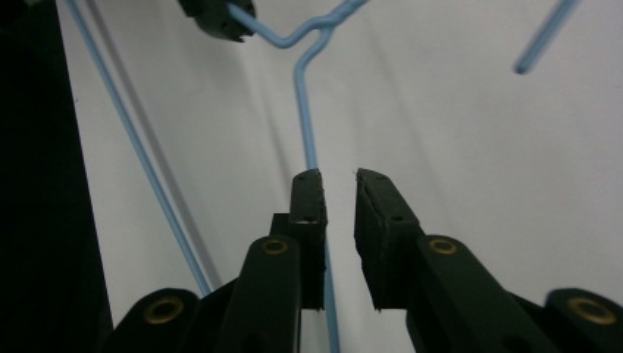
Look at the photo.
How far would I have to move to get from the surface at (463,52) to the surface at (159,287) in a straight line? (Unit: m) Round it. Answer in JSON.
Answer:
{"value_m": 0.22}
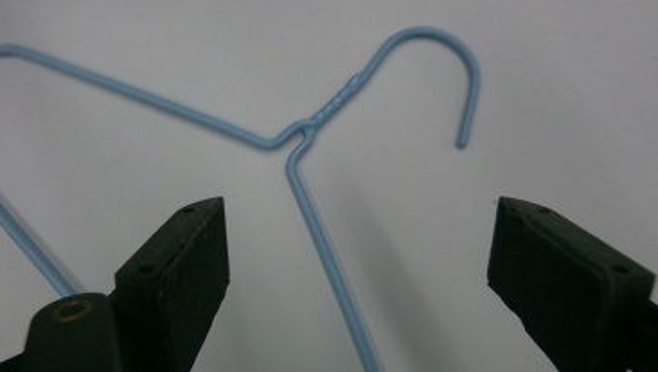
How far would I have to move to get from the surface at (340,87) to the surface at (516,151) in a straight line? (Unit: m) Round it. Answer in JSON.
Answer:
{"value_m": 0.08}
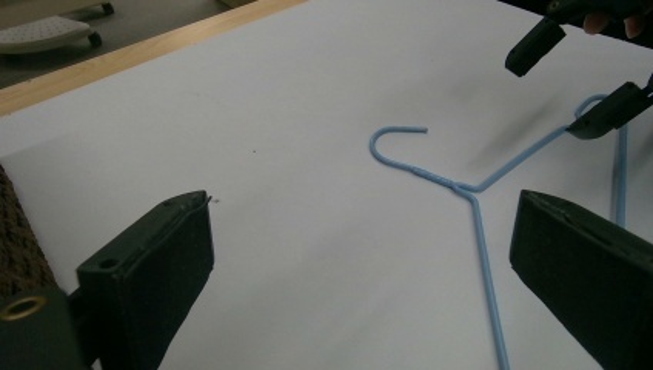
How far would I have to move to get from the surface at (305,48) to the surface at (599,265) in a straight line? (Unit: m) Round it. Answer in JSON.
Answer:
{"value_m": 0.39}
